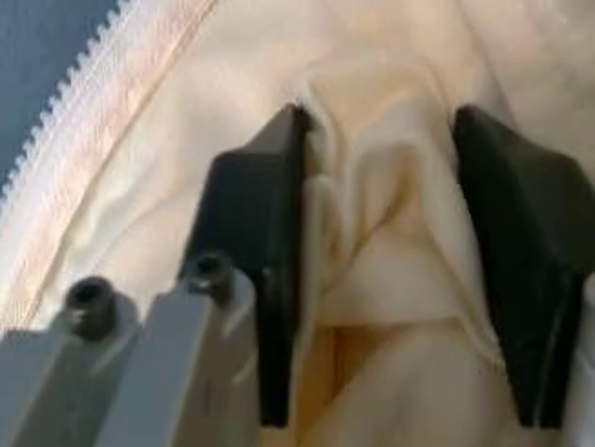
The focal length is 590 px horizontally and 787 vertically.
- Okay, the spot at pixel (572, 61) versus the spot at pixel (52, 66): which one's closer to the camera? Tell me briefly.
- Looks like the spot at pixel (572, 61).
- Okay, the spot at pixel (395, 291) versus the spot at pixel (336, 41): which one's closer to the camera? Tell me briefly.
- Looks like the spot at pixel (395, 291).
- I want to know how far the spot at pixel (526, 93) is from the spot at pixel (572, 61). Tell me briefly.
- Straight line: 12 mm.
